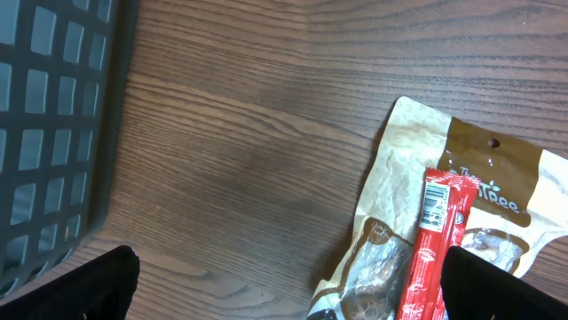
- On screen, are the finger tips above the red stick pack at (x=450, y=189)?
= No.
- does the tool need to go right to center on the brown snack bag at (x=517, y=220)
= Yes.
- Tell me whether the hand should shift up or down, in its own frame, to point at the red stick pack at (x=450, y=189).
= down
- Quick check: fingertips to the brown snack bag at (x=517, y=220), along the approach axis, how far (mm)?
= 95
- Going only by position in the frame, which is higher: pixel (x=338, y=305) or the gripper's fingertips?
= The gripper's fingertips.
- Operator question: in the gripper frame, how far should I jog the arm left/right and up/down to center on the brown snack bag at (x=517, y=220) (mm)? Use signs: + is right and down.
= [+168, +57]
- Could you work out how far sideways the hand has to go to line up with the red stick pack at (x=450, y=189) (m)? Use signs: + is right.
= +0.116
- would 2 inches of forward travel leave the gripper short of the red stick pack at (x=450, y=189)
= Yes.
